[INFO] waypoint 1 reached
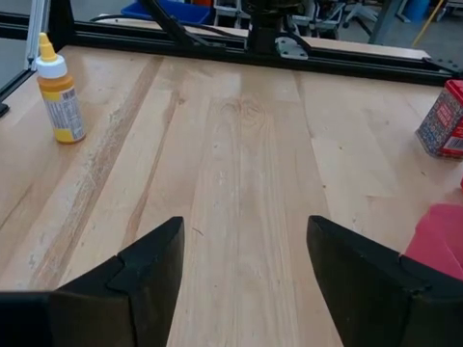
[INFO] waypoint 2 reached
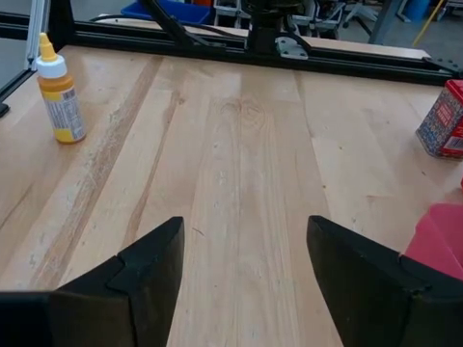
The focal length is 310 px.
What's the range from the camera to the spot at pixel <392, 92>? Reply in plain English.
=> 0.556 m or so.
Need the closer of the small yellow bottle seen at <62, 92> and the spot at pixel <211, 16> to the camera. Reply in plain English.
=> It looks like the small yellow bottle seen at <62, 92> is nearer.
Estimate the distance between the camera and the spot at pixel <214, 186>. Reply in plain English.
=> The depth is 0.334 m.
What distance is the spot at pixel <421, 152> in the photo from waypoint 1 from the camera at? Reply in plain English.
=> Approximately 0.429 m.
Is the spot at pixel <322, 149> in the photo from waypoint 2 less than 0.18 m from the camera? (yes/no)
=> No
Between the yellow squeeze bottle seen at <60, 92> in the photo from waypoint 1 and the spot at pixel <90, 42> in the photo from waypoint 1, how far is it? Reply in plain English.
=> About 0.300 m.
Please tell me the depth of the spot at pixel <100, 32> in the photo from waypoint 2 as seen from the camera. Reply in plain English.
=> Approximately 0.574 m.
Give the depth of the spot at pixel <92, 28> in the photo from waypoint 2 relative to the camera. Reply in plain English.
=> Its depth is about 0.581 m.
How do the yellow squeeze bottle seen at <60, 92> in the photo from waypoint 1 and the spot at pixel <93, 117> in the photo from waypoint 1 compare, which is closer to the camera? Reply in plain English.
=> The nearer one is the yellow squeeze bottle seen at <60, 92> in the photo from waypoint 1.
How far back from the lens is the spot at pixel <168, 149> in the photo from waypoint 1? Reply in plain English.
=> About 0.370 m from the camera.
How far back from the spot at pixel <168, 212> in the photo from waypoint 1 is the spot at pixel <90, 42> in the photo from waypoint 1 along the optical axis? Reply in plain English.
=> Approximately 0.256 m.
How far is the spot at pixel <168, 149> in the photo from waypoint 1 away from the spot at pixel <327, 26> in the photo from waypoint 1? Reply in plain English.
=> That's roughly 1.982 m.
